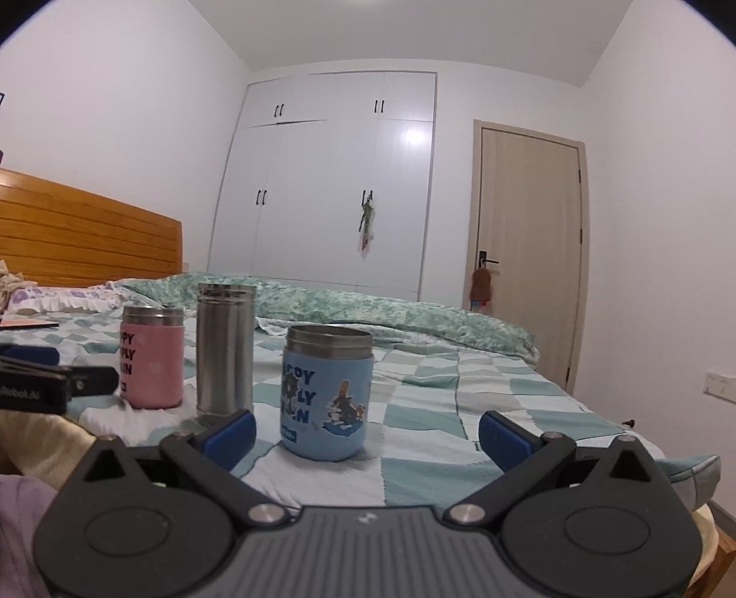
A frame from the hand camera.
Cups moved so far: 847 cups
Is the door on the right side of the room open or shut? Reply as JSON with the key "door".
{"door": "shut"}
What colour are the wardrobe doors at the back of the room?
White
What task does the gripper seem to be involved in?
It seems to be handling or arranging the cups that are standing on the bed.
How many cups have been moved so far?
So far, 847 cups have been moved.
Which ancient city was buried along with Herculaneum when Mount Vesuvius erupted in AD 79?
Pompeii was buried along with Herculaneum in that eruption.
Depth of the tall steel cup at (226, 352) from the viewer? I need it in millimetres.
312
